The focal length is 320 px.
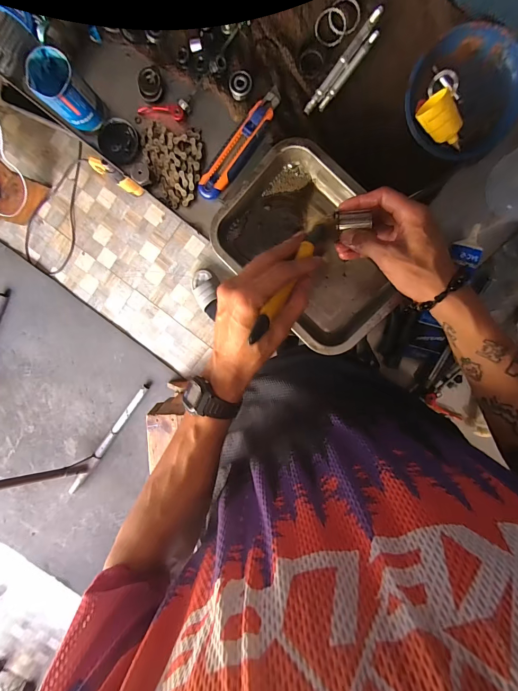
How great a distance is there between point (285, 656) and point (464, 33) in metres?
0.626

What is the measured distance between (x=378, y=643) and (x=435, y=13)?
0.628 metres

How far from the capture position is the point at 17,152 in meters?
1.307

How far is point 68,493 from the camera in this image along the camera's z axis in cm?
161.8

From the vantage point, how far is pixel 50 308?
1423 mm

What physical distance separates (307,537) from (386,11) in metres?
0.595

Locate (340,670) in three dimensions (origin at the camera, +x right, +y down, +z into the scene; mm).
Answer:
(38, 150, 150)

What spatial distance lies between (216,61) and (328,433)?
481 millimetres

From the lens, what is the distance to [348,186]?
411 millimetres

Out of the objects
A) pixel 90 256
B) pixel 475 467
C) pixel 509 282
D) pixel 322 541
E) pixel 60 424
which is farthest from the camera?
pixel 60 424

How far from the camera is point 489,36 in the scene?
15.43 inches

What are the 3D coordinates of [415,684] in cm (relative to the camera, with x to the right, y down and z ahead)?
(6.8, 14.8, 14.1)

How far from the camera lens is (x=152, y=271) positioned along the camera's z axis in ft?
4.552

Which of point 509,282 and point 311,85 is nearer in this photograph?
point 311,85

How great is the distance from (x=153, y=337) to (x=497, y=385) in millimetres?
1335

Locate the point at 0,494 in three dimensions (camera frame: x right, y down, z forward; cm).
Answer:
(-131.2, 75.6, 163.9)

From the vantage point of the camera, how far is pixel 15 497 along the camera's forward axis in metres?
1.572

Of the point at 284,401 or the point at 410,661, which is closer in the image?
the point at 410,661

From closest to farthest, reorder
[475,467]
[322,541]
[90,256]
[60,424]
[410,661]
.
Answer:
[410,661] < [322,541] < [475,467] < [90,256] < [60,424]

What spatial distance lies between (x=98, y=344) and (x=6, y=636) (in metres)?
1.950

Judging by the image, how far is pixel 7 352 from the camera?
1.468 meters

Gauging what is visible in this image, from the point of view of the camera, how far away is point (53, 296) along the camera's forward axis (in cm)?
142.3

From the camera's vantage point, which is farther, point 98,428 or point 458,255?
point 98,428
